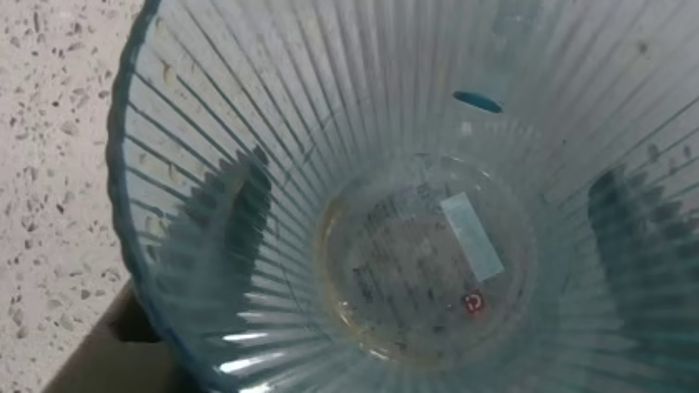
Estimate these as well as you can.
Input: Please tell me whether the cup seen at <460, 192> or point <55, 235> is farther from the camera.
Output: Point <55, 235>
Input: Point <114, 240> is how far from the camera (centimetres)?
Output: Around 17.7 centimetres
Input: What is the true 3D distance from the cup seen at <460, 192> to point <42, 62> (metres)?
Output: Around 0.149 metres
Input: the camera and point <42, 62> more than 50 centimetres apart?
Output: No
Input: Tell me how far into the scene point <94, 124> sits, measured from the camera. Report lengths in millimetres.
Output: Around 185 millimetres
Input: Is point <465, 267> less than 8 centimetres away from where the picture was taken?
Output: No
